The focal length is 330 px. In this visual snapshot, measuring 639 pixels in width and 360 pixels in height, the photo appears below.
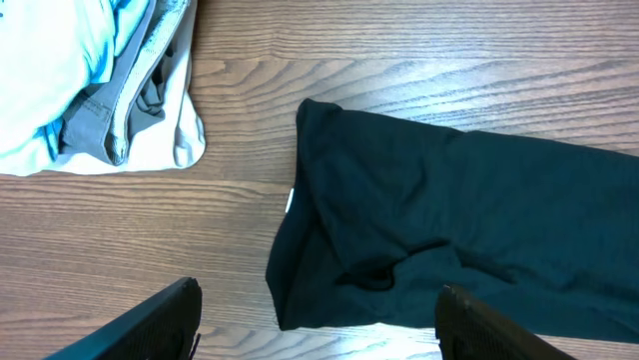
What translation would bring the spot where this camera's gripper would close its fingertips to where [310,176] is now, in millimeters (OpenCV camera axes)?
(-9, -38, 200)

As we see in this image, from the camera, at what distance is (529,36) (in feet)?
0.97

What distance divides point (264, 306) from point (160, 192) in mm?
165

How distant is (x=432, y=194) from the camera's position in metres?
0.29

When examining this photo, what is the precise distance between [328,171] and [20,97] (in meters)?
0.26

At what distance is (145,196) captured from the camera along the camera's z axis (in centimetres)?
35.0

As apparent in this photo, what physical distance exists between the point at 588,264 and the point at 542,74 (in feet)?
0.58

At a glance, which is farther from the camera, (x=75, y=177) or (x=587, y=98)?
(x=75, y=177)

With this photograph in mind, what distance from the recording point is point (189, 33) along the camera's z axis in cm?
30.9

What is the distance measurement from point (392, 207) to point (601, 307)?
8.26 inches

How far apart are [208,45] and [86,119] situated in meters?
0.13

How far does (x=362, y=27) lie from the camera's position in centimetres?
31.2

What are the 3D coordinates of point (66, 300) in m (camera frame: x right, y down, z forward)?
(-0.294, 0.138, 0.371)

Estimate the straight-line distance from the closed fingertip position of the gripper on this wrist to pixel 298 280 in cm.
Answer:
22.6

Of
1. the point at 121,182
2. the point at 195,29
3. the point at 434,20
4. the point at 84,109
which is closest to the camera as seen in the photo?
the point at 84,109

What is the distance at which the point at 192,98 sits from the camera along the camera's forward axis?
33.5 centimetres

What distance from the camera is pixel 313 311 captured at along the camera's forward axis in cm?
31.4

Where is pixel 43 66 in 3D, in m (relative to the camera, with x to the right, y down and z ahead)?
(-0.219, -0.090, 0.254)

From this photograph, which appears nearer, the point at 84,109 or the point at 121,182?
the point at 84,109

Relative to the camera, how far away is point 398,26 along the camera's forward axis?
0.31 m

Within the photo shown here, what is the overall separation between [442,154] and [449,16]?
0.432ft

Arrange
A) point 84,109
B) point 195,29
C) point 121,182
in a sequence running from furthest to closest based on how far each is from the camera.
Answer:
point 121,182 > point 195,29 > point 84,109

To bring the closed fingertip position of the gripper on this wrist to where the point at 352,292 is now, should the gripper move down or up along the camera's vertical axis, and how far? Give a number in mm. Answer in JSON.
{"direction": "down", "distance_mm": 71}

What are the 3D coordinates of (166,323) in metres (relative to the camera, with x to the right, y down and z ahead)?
(-0.036, 0.033, 0.076)

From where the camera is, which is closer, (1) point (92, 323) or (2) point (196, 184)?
(2) point (196, 184)

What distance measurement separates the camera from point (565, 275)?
0.29 m

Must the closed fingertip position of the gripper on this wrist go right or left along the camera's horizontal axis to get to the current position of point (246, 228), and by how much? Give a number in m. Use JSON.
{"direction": "left", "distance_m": 0.077}
